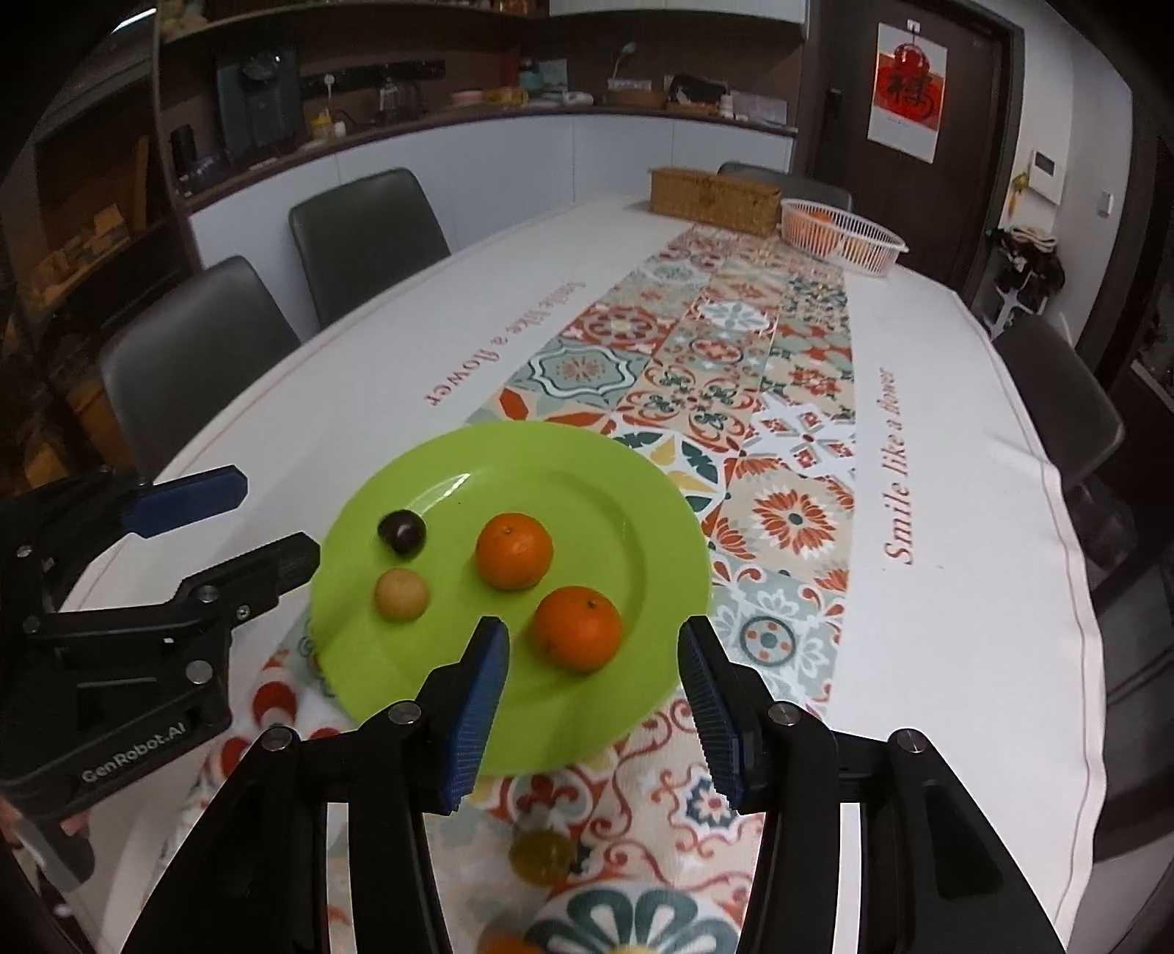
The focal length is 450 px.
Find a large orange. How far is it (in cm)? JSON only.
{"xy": [515, 548], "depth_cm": 21.8}
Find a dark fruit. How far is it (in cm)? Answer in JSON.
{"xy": [405, 531], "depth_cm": 23.5}
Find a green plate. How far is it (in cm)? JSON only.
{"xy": [625, 531], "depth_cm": 25.5}
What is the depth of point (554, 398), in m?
0.35
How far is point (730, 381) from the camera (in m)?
0.37
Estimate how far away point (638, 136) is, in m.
1.34
